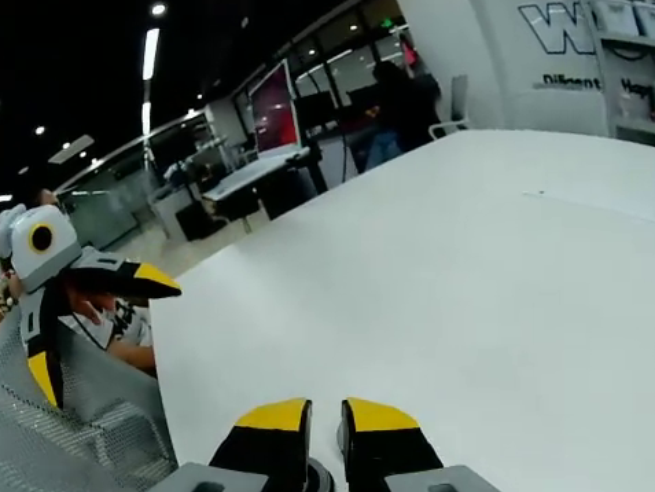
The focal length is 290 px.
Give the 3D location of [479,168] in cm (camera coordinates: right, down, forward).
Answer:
(33.5, -17.2, 56.1)

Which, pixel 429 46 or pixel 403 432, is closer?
pixel 403 432

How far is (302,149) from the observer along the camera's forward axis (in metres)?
0.659

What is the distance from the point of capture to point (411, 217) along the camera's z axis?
0.443m

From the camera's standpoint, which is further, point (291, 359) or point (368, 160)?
point (368, 160)

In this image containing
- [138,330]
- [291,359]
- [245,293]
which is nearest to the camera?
[291,359]

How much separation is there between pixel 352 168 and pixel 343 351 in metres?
1.926

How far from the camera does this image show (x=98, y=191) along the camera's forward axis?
3.701m

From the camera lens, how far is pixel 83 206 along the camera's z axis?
11.419ft

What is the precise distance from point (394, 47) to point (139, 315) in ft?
10.544

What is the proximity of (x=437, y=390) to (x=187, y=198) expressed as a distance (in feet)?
11.716

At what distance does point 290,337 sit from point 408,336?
0.118 m

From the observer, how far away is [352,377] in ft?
0.708

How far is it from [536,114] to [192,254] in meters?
3.154

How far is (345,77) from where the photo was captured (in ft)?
10.608

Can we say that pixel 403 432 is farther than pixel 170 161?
No

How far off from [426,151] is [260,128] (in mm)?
516

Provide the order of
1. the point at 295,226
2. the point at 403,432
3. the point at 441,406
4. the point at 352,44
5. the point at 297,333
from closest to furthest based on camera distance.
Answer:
the point at 403,432
the point at 441,406
the point at 297,333
the point at 295,226
the point at 352,44

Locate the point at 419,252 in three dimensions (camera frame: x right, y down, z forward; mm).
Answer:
(114, 7, 348)

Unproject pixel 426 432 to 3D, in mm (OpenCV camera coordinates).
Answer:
(65, 121, 153)

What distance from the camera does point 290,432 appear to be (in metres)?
0.073

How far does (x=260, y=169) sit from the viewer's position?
710 millimetres

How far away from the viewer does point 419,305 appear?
0.265 meters
